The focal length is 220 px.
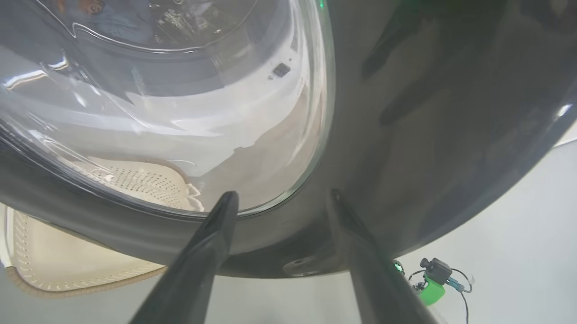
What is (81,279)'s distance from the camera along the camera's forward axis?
40.7 cm

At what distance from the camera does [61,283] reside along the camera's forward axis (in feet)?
1.25

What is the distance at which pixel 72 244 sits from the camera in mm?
422

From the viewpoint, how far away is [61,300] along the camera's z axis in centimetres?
37.7

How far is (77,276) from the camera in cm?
40.6

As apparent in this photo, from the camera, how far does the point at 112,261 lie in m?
0.45

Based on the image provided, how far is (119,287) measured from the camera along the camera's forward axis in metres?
0.44
